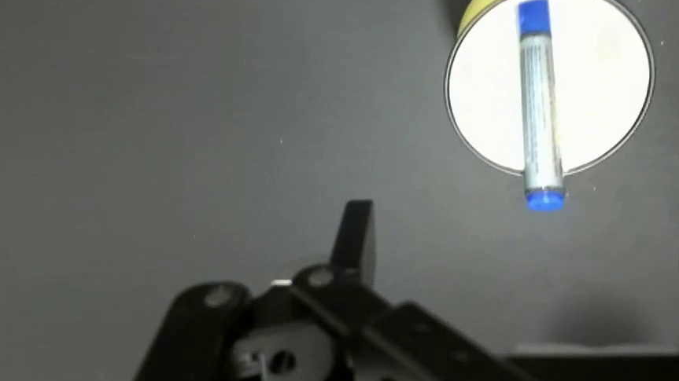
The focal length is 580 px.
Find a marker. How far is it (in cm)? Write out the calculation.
Location: (540, 107)
Opposite edges: (528, 2), (546, 211)
Size in pixels = √((546 - 528)² + (211 - 2)²) = 210 px
Real size ≈ 9.8 cm
Depth = focal length · real size / size in pixels = 580 · 9.8 / 210 = 27.1 cm
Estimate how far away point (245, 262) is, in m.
0.446
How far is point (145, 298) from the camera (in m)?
0.470
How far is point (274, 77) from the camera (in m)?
0.377
